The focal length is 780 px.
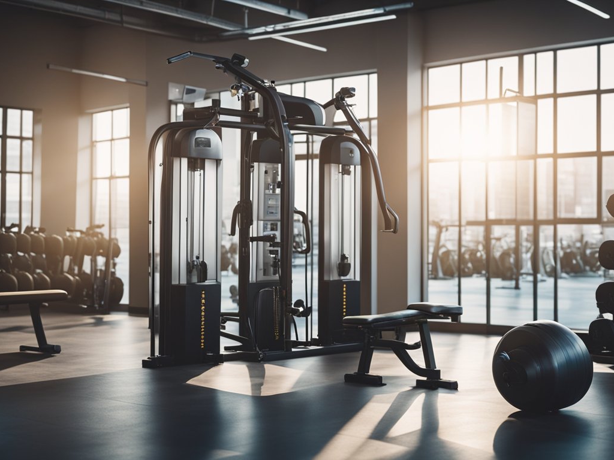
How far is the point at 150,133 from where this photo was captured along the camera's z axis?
12.2m

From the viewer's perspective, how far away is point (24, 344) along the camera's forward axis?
8.30 meters

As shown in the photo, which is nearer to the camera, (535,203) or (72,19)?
(535,203)

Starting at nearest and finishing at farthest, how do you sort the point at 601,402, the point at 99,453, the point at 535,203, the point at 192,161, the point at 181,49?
the point at 99,453, the point at 601,402, the point at 192,161, the point at 535,203, the point at 181,49

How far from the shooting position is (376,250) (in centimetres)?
988

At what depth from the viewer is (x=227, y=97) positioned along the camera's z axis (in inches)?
464

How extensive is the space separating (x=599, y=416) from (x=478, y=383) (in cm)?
129

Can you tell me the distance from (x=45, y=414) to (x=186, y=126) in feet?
9.15

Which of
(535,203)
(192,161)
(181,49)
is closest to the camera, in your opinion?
(192,161)

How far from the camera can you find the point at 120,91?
42.7ft

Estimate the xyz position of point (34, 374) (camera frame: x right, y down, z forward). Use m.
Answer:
(-2.16, 1.15, 6.30)

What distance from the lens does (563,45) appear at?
890 cm

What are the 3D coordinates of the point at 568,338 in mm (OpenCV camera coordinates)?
(1603, 663, 4715)

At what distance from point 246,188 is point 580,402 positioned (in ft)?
11.6

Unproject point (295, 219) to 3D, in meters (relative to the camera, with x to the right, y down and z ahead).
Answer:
(-0.17, -0.16, 11.70)

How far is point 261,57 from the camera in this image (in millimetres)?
11388

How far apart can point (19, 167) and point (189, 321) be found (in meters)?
8.04

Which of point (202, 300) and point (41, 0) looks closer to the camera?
point (202, 300)

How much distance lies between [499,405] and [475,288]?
4.87m

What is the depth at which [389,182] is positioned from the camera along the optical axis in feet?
32.2

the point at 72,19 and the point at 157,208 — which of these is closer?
the point at 157,208

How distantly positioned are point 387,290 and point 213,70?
14.5 feet

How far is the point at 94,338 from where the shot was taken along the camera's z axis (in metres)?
8.82
